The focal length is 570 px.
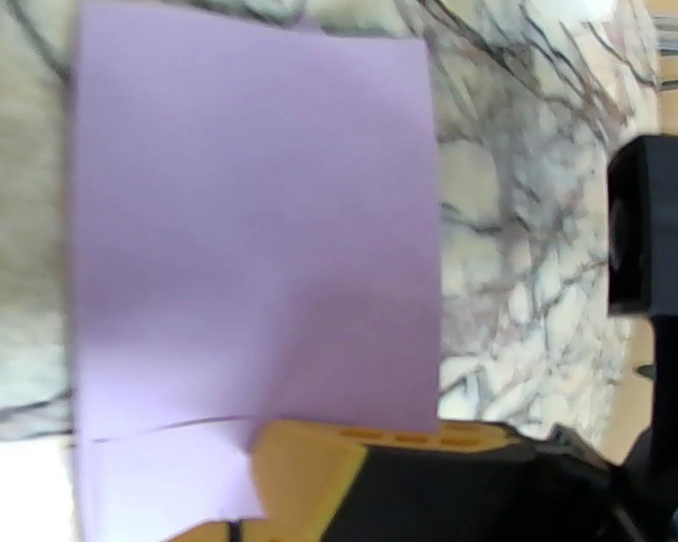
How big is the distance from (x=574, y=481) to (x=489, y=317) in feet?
0.541

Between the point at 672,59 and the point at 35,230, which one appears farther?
the point at 672,59

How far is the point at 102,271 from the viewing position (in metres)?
0.121

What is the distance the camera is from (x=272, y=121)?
0.141 metres

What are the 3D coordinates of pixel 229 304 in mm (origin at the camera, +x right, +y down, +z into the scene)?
(-27, 8, 140)

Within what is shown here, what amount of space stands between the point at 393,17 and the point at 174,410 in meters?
0.145

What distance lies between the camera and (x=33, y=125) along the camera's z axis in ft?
0.338

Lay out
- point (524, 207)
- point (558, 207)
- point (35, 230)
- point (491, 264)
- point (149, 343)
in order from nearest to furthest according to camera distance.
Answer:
point (35, 230)
point (149, 343)
point (491, 264)
point (524, 207)
point (558, 207)

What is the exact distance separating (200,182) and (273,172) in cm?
1.9

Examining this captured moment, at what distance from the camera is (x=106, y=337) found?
12.4 cm

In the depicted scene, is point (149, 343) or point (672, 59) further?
point (672, 59)

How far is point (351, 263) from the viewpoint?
149mm

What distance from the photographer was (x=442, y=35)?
0.675 ft

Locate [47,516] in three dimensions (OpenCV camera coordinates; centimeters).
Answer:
(-7.1, 6.4, 12.0)

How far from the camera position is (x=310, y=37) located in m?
0.148

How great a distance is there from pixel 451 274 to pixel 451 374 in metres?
0.049

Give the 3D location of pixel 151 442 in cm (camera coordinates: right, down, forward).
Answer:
(-4.8, 4.5, 13.7)

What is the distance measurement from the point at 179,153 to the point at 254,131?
0.82 inches

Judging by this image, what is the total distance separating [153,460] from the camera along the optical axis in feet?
0.455

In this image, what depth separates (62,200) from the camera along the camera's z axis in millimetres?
111

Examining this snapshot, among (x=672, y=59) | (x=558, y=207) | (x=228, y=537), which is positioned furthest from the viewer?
(x=672, y=59)

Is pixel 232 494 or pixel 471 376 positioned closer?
pixel 232 494

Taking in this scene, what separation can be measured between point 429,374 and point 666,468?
68 millimetres
